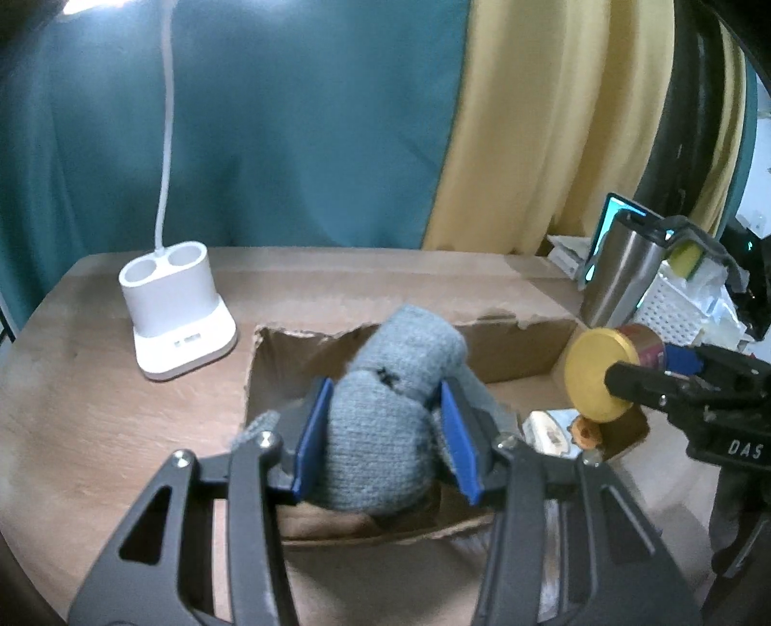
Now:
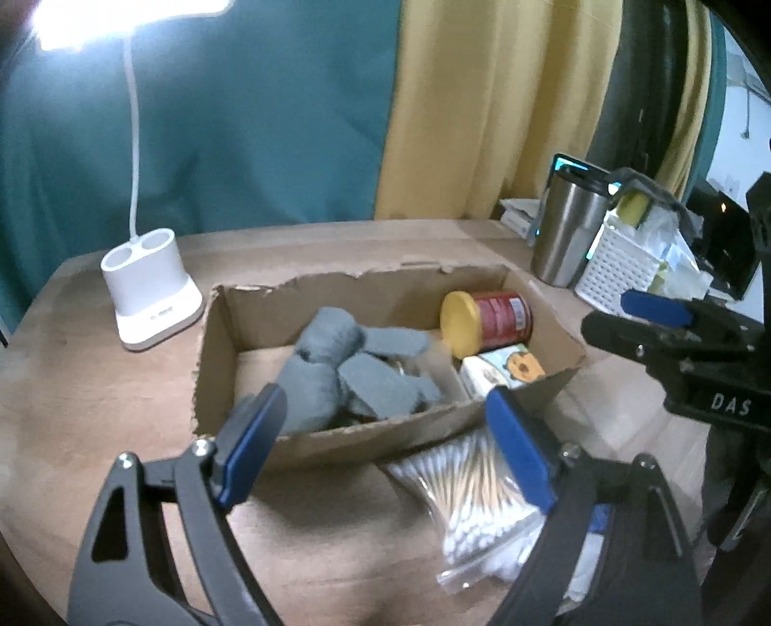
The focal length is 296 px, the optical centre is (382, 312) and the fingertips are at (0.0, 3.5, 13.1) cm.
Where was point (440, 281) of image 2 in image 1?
[513, 337]
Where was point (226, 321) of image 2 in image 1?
[274, 370]
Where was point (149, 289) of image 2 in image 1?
[174, 310]
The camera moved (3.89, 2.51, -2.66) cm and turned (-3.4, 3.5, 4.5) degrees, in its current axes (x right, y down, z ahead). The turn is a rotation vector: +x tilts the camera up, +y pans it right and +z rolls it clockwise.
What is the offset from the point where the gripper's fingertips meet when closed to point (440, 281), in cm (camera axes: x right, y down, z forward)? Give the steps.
In image 1: (513, 337)
Lens distortion: too large to triangulate
Depth ~ 24.6 cm
Right of the camera = (x - centre x) * depth / focal length = (440 - 382) * 24.6 / 296 = 4.8 cm
Down from the camera = (y - centre y) * depth / focal length = (281 - 312) * 24.6 / 296 = -2.6 cm
From the fingertips = (right, down, depth) - fingertips = (4.8, -2.6, 24.6) - (0.0, 3.5, 13.1) = (4.8, -6.1, 11.5) cm
Between the fingers? no
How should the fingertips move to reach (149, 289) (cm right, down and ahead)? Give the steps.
In image 1: (174, 310)
Lens distortion: too large to triangulate
Depth ~ 23.0 cm
Right of the camera ~ -23.6 cm
Down from the camera ~ -2.4 cm
From the fingertips = (right, down, depth) - fingertips = (-23.6, -2.4, 23.0) - (0.0, 3.5, 13.1) = (-23.6, -5.9, 9.9) cm
Between the fingers? no
